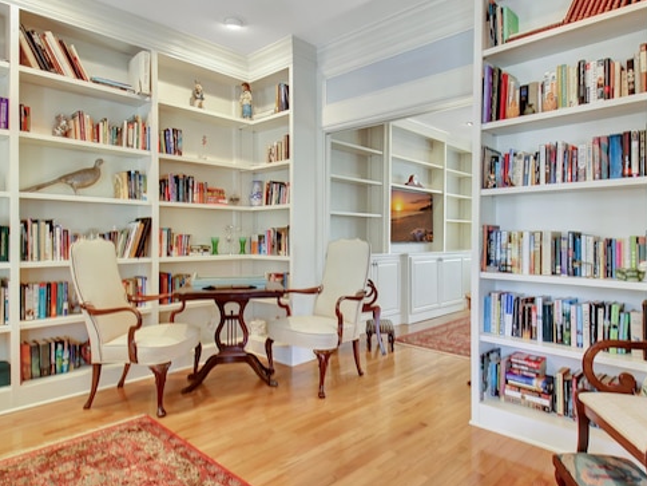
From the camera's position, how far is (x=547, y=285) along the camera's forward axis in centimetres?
246

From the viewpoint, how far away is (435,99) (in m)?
3.06

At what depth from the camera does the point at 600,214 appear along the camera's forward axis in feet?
7.44

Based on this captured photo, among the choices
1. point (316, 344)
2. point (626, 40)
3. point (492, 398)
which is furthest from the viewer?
point (316, 344)

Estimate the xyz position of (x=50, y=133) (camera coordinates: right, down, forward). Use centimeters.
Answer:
(-207, -83, 324)

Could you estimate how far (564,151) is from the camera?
7.29ft

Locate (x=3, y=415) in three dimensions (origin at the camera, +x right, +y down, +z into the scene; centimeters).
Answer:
(-206, 111, 278)

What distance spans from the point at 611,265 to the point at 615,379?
598 mm

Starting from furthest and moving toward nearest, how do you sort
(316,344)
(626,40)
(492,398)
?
(316,344), (492,398), (626,40)

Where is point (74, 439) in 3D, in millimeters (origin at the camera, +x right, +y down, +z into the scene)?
(-1385, 1096, 2382)

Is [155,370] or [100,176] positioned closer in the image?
[155,370]

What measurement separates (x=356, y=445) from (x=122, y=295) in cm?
199

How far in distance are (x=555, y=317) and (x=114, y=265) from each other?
9.72 feet

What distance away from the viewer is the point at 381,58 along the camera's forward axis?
3.43m

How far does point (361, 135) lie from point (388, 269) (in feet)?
5.69

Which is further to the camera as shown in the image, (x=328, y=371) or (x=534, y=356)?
(x=328, y=371)

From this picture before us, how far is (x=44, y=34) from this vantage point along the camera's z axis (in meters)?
3.05

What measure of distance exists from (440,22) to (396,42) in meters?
0.41

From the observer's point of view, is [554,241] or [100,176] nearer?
[554,241]

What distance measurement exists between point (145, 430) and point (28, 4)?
290 centimetres

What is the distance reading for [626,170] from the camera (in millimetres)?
2017

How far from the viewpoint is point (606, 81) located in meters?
2.07

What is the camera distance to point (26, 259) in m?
2.95
